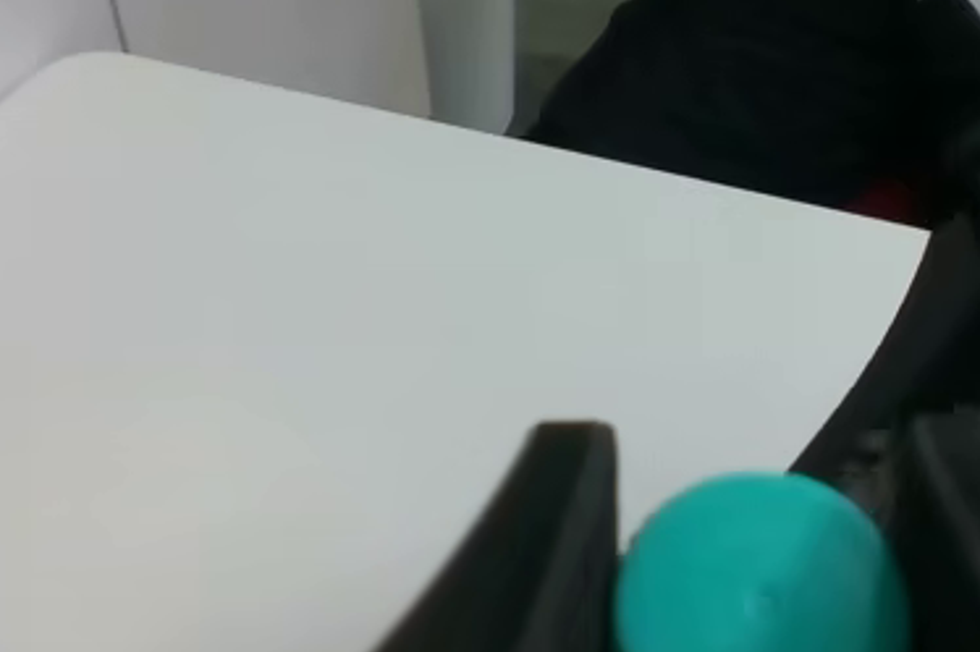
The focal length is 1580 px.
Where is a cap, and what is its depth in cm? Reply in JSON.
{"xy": [763, 627], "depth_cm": 11.1}
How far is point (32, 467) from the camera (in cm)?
53.9
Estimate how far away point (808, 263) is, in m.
0.64
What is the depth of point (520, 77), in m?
1.56
